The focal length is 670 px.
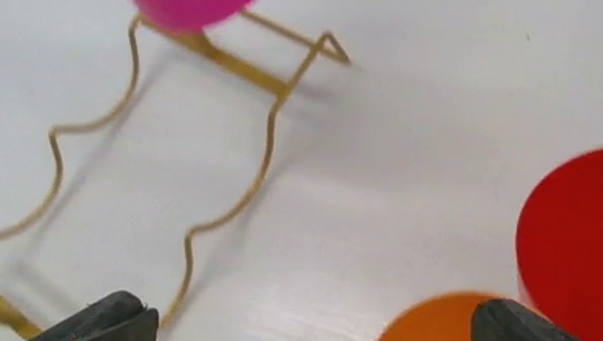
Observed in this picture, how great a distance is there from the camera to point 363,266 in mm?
447

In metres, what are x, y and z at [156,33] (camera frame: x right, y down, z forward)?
(-0.122, -0.115, 0.581)

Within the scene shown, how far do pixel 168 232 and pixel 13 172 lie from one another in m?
0.164

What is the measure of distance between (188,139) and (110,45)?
0.426 ft

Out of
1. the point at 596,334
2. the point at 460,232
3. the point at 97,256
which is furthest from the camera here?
the point at 97,256

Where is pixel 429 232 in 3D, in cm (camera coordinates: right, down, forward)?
(8.6, 4.2, 44.3)

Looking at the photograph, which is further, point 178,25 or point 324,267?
point 324,267

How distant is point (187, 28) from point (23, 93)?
31.5 cm

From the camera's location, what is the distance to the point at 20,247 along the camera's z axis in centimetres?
53.4

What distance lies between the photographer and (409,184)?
1.511 ft

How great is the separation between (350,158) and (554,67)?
0.155 m

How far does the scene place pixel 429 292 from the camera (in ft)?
1.398

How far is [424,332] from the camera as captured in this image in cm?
26.6

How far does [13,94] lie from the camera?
1.973 feet

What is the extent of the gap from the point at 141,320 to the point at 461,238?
326 mm

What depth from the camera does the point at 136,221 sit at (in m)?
0.513

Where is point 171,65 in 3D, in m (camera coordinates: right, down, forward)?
(-0.106, -0.085, 0.562)

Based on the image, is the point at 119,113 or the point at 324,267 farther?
the point at 119,113

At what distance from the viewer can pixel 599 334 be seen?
24.7 cm

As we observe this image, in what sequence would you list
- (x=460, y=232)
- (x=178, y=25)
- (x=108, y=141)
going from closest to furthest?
(x=178, y=25) < (x=460, y=232) < (x=108, y=141)

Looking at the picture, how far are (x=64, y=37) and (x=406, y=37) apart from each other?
30.8 centimetres

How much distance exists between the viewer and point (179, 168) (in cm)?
52.0

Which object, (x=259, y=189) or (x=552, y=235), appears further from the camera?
(x=259, y=189)
